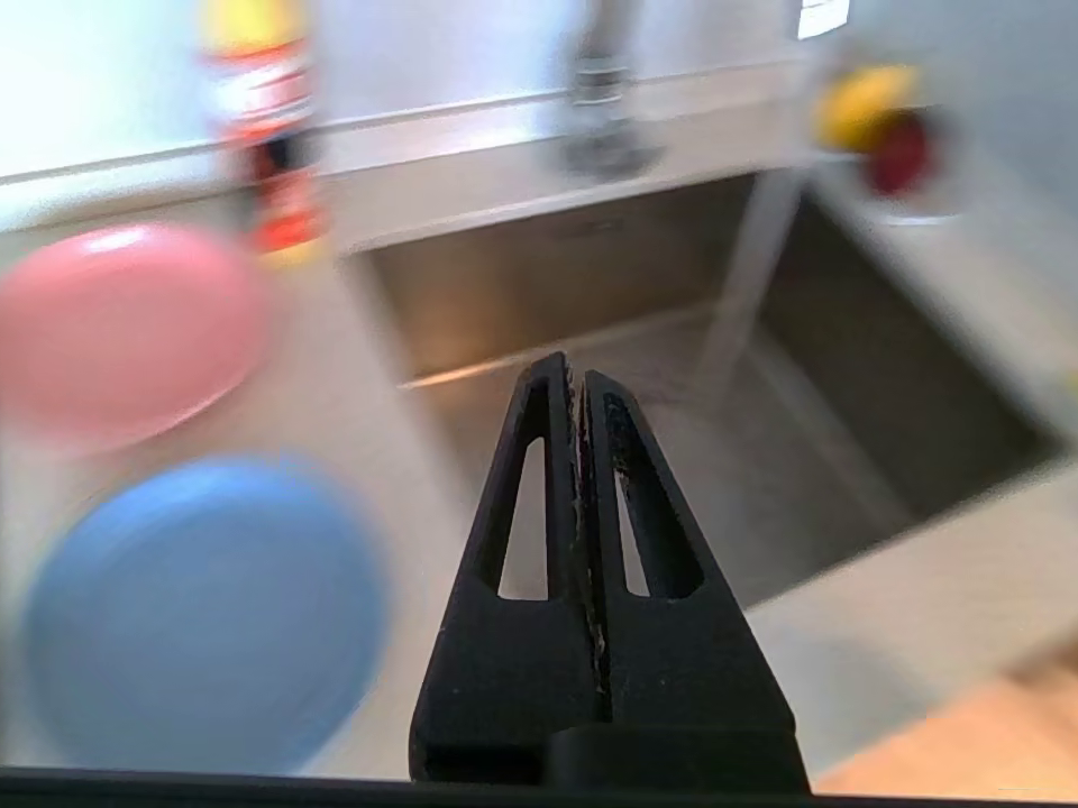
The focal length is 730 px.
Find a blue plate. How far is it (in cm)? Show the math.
Location: (203, 632)
Opposite edges: (29, 609), (386, 620)
Span in the image = √((386 − 29)² + (620 − 609)²) = 357 px
Real span ≈ 20.6 cm
Depth = focal length × real span / span in the image = 730 × 20.6 / 357 = 42.1 cm
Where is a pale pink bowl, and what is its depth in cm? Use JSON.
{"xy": [108, 338], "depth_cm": 57.1}
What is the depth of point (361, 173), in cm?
71.4
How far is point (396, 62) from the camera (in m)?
0.648
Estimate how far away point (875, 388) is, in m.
0.792
